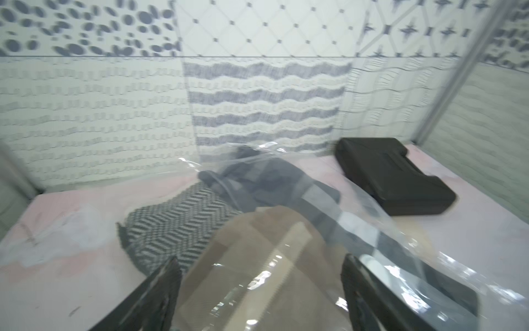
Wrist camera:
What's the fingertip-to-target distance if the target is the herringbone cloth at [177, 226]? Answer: 29.3cm
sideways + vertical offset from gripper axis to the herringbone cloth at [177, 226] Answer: left by 15.3cm, down by 16.2cm
